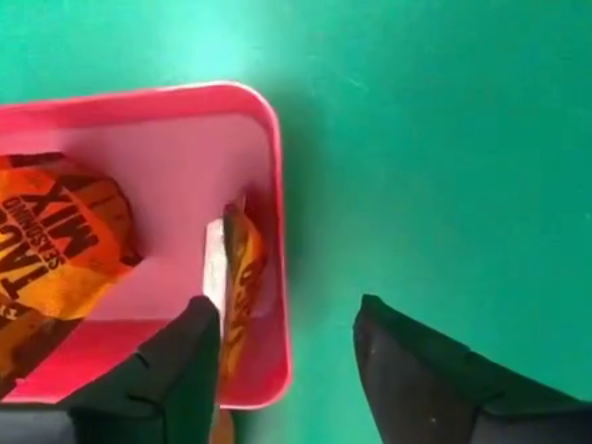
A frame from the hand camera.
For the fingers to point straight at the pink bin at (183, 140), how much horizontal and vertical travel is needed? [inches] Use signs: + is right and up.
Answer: -1.6, 1.2
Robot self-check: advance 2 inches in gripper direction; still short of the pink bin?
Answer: yes
